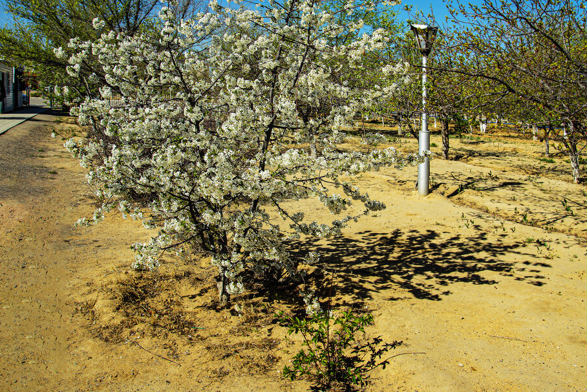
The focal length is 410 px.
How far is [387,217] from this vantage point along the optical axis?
28.3ft

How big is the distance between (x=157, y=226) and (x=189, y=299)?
2.81 m

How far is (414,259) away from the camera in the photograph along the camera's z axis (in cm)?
637

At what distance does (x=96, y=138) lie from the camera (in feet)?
30.5

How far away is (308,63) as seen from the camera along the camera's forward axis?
5.40 meters

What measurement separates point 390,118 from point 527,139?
18.4 meters

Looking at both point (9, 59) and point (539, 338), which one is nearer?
point (539, 338)

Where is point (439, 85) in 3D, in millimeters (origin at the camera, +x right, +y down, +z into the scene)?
(2928, -2211, 7895)

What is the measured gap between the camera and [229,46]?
207 inches

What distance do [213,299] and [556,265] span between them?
16.9 ft

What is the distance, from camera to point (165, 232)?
4.53 metres

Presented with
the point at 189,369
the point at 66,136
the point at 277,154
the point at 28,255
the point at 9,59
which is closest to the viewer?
the point at 189,369

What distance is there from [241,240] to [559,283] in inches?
175

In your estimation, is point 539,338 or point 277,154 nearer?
point 539,338

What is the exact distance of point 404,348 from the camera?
404 centimetres

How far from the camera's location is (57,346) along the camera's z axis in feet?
13.9

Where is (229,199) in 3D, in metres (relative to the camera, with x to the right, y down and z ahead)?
(-0.66, 0.03, 4.32)

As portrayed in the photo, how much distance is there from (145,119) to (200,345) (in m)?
2.41

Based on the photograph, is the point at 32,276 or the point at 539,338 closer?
the point at 539,338

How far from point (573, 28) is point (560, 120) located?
5.50 ft

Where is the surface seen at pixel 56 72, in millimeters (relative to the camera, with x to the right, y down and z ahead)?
(-8291, -4370, 14629)

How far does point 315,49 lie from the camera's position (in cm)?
490

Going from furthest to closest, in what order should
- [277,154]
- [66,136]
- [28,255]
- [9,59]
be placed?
[66,136]
[9,59]
[28,255]
[277,154]
